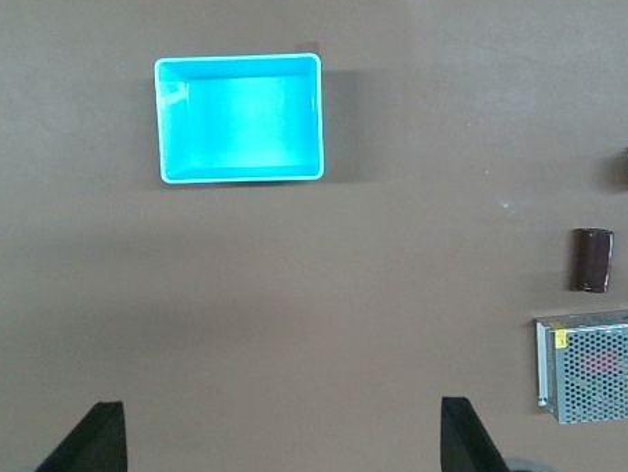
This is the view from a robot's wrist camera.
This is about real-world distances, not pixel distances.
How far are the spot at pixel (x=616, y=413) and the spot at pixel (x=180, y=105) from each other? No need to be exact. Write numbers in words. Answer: Fifty-two centimetres
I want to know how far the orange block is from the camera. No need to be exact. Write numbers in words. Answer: Not in view
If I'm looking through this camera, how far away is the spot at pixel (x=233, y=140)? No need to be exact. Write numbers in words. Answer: Fifty-three centimetres
